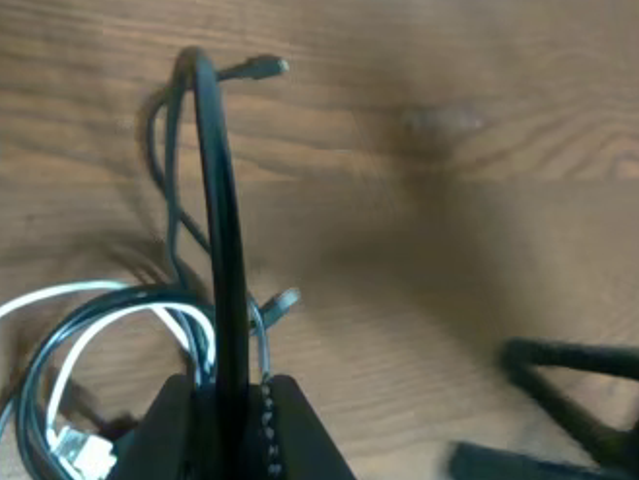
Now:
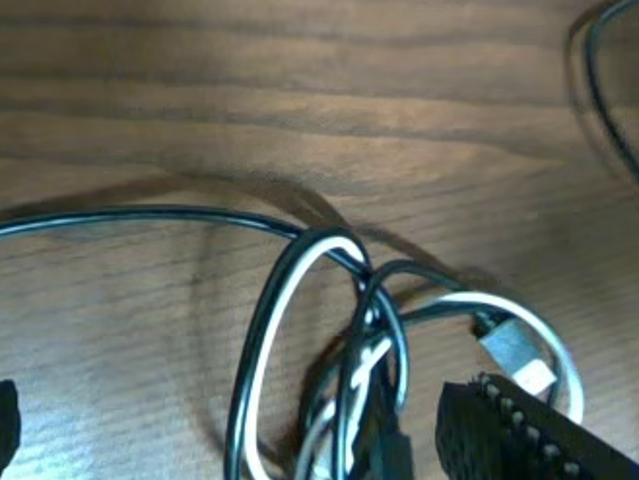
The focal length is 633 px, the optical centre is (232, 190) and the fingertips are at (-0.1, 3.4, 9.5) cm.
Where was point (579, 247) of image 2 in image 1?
[322, 237]
